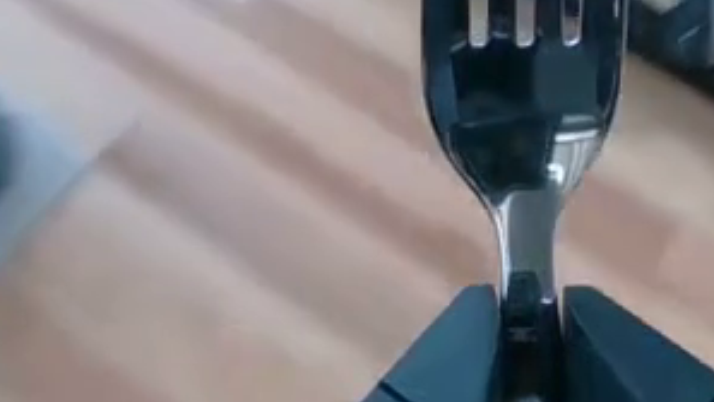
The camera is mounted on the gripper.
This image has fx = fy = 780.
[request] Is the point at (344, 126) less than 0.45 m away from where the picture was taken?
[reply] yes
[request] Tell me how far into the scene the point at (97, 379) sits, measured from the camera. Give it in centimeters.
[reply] 33.1 cm
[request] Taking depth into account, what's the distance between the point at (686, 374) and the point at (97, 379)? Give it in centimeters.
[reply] 29.5 cm
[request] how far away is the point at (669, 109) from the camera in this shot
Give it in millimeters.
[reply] 346 mm
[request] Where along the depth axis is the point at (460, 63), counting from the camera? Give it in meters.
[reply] 0.106 m
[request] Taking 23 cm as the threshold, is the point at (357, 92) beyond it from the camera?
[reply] yes
